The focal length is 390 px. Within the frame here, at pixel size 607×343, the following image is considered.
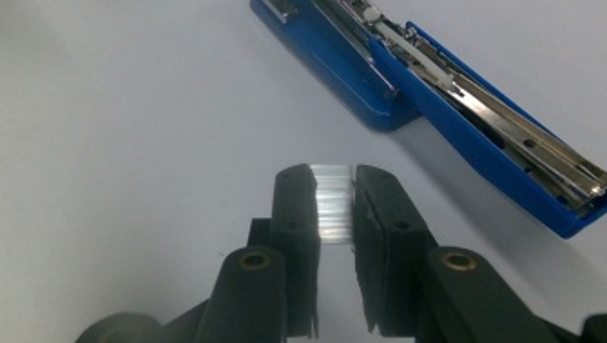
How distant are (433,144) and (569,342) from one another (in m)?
0.133

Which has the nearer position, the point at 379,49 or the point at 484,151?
the point at 484,151

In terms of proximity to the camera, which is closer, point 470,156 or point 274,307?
point 274,307

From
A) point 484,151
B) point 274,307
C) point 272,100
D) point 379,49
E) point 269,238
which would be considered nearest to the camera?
point 274,307

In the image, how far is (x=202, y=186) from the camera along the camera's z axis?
177 mm

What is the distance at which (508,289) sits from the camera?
6.3cm

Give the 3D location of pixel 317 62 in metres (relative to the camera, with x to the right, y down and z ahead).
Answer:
(0.008, -0.057, 0.208)

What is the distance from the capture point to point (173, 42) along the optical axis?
0.751 feet

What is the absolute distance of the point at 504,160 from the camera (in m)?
0.144

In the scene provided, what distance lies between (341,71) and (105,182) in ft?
0.411

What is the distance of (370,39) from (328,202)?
0.112 m

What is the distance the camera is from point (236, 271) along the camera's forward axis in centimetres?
6.9

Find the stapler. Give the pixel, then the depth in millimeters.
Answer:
(419,73), 169 millimeters

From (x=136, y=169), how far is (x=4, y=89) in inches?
3.99

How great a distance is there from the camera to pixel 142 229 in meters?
0.166

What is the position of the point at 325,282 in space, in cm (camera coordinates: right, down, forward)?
(0.8, 4.3, 15.3)

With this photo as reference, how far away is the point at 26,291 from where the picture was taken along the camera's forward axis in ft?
0.497

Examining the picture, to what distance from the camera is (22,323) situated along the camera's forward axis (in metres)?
0.145
